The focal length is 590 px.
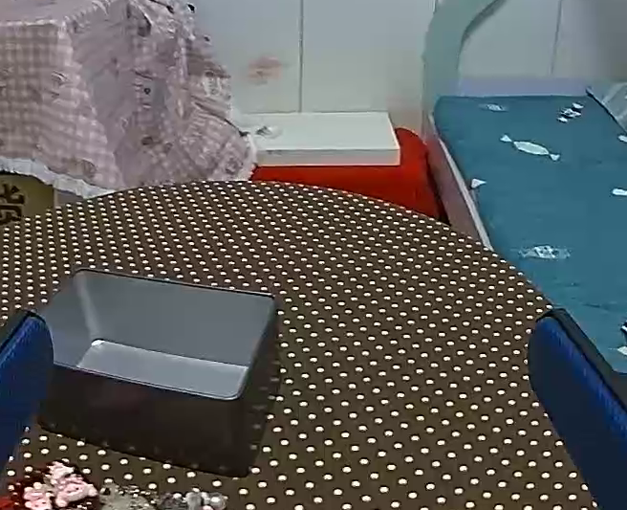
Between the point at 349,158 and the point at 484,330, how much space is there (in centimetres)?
114.6

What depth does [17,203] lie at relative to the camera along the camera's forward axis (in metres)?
1.163

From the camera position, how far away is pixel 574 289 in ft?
3.082

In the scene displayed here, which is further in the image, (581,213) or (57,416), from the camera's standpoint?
(581,213)

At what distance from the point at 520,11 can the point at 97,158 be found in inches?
50.93

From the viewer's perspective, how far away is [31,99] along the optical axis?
1.022 m

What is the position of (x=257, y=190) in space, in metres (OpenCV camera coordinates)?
(-0.061, -0.069, 0.639)

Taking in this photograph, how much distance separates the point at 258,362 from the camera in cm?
32.9

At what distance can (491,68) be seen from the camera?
5.532 feet

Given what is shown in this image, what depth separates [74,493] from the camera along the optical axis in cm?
29.2

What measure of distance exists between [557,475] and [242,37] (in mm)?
1594

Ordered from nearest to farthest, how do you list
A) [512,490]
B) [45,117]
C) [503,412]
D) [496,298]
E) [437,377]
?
[512,490]
[503,412]
[437,377]
[496,298]
[45,117]

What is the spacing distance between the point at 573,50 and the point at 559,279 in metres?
1.035

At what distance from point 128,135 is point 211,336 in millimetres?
1013

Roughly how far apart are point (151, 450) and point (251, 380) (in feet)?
0.261

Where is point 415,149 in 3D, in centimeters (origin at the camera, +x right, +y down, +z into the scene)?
(29.5, -29.8, 167.1)

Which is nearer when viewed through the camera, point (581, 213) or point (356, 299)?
point (356, 299)

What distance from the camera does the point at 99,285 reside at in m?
0.389

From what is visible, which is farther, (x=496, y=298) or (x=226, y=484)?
(x=496, y=298)

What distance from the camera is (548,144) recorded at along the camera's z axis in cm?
144.1

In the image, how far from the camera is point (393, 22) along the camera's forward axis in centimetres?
163.3

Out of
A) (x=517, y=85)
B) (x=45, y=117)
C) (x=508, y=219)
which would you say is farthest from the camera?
(x=517, y=85)

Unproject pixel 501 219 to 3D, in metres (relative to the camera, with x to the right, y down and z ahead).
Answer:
(0.374, -0.062, 1.138)
